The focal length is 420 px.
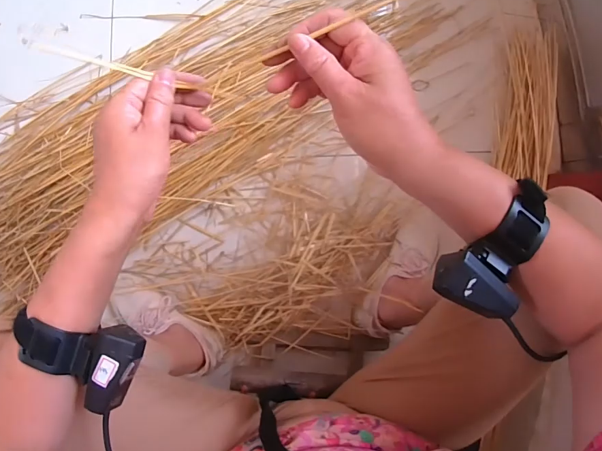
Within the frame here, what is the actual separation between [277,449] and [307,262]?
1.145ft

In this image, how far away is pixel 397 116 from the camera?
24.9 cm

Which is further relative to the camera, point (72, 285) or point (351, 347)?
point (351, 347)

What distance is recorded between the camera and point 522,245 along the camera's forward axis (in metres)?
0.262

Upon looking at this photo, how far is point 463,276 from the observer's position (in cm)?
27.2

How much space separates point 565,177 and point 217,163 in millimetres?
720

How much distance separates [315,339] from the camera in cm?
70.8

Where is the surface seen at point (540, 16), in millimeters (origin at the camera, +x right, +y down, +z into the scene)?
(548, -418, 720)

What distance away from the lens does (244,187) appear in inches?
27.61

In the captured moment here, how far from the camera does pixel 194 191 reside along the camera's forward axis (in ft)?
2.195

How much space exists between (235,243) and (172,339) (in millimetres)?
194

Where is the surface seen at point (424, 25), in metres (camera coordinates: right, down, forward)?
(0.253, -0.365, 0.710)

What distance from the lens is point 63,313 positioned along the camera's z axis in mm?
255

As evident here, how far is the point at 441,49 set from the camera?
2.375 feet

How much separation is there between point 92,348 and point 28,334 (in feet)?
0.156

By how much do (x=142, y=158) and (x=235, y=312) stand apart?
0.467 meters

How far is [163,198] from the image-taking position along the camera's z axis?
0.665 metres

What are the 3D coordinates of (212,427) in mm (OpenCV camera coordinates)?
(-88, 231, 428)

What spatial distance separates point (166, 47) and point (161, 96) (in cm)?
45.1
